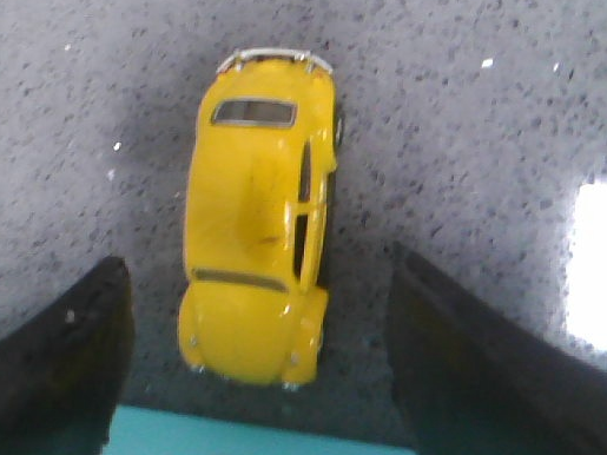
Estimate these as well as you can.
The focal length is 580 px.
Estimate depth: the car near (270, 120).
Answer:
The camera is 17.0 cm from the car near (270, 120).
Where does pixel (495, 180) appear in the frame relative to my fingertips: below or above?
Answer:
Pixel (495, 180) appears above the fingertips in the frame.
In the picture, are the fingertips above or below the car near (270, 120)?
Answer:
The fingertips appear below the car near (270, 120) in the picture.
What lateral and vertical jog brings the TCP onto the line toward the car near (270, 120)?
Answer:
0.6 cm to the right and 2.3 cm up to line up with the car near (270, 120).
